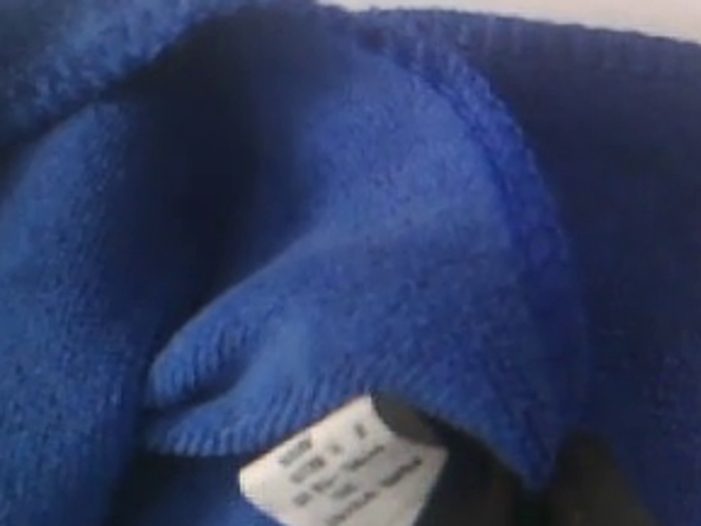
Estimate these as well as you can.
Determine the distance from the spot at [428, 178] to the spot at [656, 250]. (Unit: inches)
1.7
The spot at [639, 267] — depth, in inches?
6.4
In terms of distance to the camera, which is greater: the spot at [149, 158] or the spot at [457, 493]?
spot at [149, 158]
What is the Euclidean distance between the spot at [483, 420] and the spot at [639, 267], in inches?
2.2
